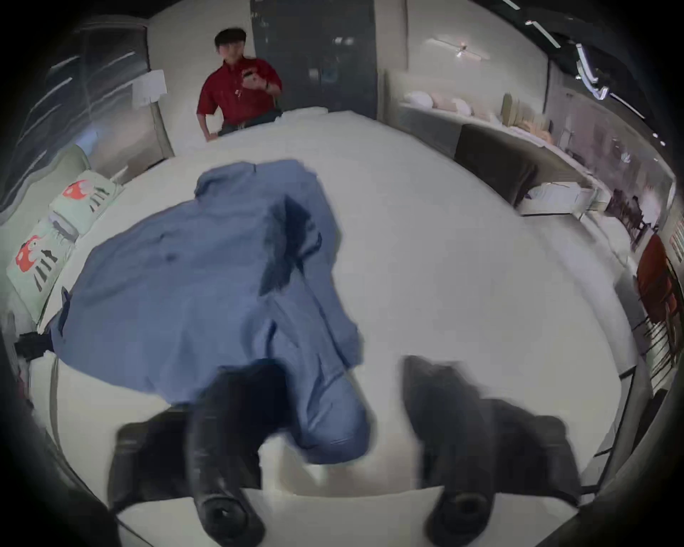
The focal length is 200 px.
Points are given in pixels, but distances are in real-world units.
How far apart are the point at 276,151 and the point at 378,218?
368 millimetres

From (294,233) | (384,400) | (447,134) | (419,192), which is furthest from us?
(447,134)

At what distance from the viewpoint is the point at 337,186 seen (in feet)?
0.911

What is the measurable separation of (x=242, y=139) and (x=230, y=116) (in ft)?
2.310

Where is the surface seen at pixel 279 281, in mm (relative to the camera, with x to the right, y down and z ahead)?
(-56, 7, 174)

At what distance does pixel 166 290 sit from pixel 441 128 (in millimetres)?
1987

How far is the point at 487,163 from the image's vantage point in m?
0.963

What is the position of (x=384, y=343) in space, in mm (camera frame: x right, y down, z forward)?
(31, 50, 137)

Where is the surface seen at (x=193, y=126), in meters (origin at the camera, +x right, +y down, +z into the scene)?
(-1.800, -1.794, 1.583)

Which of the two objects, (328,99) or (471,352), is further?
(328,99)

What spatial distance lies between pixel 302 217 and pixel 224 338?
156mm

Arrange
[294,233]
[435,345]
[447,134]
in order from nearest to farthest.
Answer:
[435,345] → [294,233] → [447,134]

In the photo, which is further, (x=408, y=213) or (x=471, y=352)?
(x=408, y=213)

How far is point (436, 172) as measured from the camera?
313mm

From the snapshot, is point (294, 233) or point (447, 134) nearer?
point (294, 233)

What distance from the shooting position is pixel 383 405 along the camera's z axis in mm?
110

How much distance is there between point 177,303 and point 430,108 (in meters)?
2.393

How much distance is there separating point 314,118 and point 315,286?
926 millimetres

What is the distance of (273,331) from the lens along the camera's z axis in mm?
182

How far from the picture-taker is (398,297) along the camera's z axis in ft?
0.525

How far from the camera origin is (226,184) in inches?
11.05

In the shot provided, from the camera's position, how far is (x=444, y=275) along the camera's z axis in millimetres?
172

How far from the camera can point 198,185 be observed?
0.266 m
